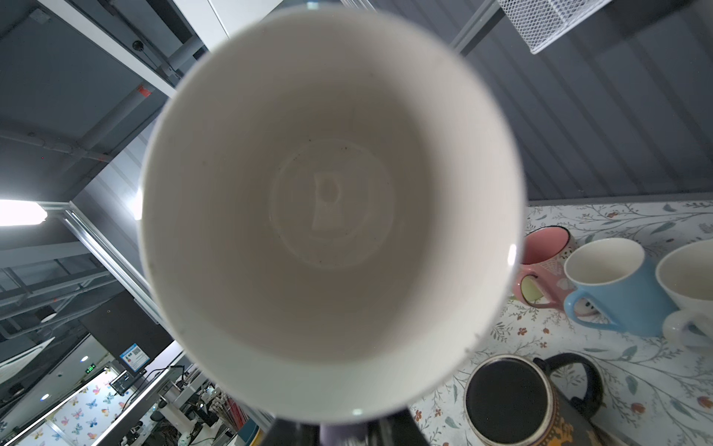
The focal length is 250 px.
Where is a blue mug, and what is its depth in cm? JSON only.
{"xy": [610, 268], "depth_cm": 36.4}
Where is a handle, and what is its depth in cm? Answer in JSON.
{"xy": [588, 406], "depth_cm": 30.1}
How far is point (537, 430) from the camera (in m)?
0.062
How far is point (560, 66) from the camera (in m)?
0.472
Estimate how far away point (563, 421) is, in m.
0.246
